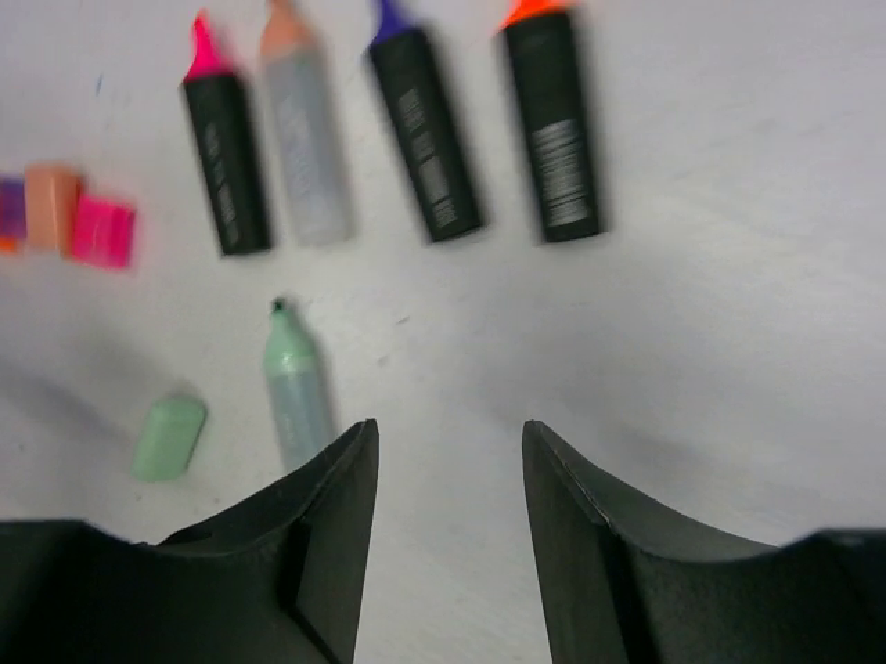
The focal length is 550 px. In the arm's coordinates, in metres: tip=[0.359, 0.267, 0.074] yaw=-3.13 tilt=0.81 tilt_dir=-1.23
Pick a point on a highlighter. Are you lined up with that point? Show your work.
Highlighter: at (402, 54)
Going straight down, the gripper lands at: (503, 368)
Gap right in the image ~ -0.033 m
Gap up in the image ~ 0.111 m
Image right, in the arm's axes = (cos(yaw), sin(yaw)) = (cos(-3.13), sin(-3.13)) = (-1.000, -0.012)
Image up, in the arm's axes = (-sin(yaw), cos(yaw)) = (0.012, -1.000)
Move = gap right * image right + gap up * image up = -0.033 * (-1.000, -0.012) + 0.111 * (0.012, -1.000) = (0.034, -0.111) m
Goal = tip + move = (0.359, 0.267) + (0.034, -0.111) = (0.393, 0.156) m
Distance to move = sqrt(0.034**2 + (-0.111)**2) = 0.116 m
Lined up (within 0.02 m)? 0.116 >= 0.02, so no
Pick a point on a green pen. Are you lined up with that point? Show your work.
Green pen: at (294, 367)
Going straight down, the gripper lands at: (503, 368)
Gap right in the image ~ -0.084 m
Gap up in the image ~ -0.002 m
Image right, in the arm's axes = (cos(yaw), sin(yaw)) = (cos(-3.13), sin(-3.13)) = (-1.000, -0.012)
Image up, in the arm's axes = (-sin(yaw), cos(yaw)) = (0.012, -1.000)
Move = gap right * image right + gap up * image up = -0.084 * (-1.000, -0.012) + (-0.002) * (0.012, -1.000) = (0.084, 0.003) m
Goal = tip + move = (0.359, 0.267) + (0.084, 0.003) = (0.443, 0.270) m
Distance to move = sqrt(0.084**2 + 0.003**2) = 0.084 m
Lined up (within 0.02 m)? 0.084 >= 0.02, so no
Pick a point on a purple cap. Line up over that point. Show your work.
Purple cap: at (14, 227)
Going straight down, the gripper lands at: (503, 368)
Gap right in the image ~ -0.242 m
Gap up in the image ~ 0.059 m
Image right, in the arm's axes = (cos(yaw), sin(yaw)) = (cos(-3.13), sin(-3.13)) = (-1.000, -0.012)
Image up, in the arm's axes = (-sin(yaw), cos(yaw)) = (0.012, -1.000)
Move = gap right * image right + gap up * image up = -0.242 * (-1.000, -0.012) + 0.059 * (0.012, -1.000) = (0.243, -0.056) m
Goal = tip + move = (0.359, 0.267) + (0.243, -0.056) = (0.602, 0.211) m
Distance to move = sqrt(0.243**2 + (-0.056)**2) = 0.249 m
Lined up before moving (within 0.02 m)? 0.249 >= 0.02, so no
